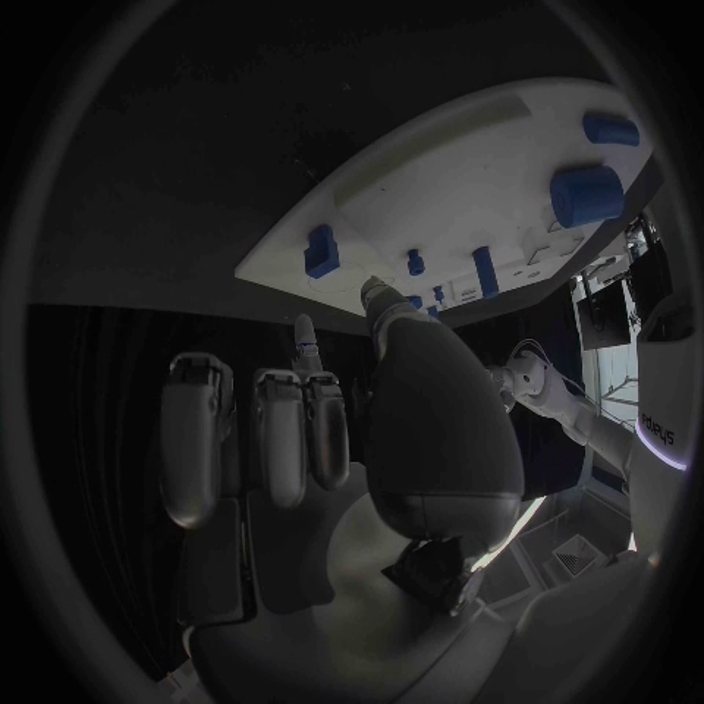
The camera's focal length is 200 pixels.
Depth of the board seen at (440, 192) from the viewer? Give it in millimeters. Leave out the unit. 90
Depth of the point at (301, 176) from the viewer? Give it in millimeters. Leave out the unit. 94
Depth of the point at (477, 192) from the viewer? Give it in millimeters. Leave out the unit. 88
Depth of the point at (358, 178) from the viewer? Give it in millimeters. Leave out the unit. 88
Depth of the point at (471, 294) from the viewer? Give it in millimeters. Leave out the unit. 296
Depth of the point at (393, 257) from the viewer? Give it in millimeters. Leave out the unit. 154
